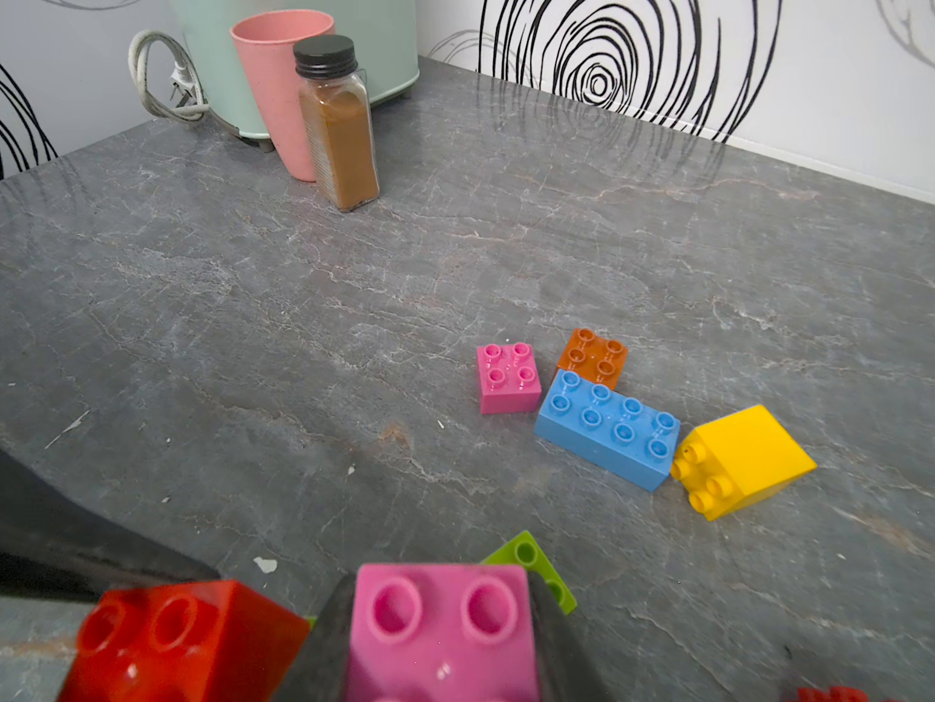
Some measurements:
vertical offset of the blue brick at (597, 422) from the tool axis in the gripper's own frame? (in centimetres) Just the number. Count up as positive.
-2.6
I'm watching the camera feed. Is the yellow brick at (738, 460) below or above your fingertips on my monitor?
Above
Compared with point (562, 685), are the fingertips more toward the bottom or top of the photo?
Top
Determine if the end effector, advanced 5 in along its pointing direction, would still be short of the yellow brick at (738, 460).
No
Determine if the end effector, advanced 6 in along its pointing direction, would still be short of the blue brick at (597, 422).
No
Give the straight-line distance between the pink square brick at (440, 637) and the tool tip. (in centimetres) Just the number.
2.8
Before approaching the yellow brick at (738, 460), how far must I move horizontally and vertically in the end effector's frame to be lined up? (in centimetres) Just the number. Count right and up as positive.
(13.0, -2.7)
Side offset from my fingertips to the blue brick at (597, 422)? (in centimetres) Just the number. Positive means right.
7.6
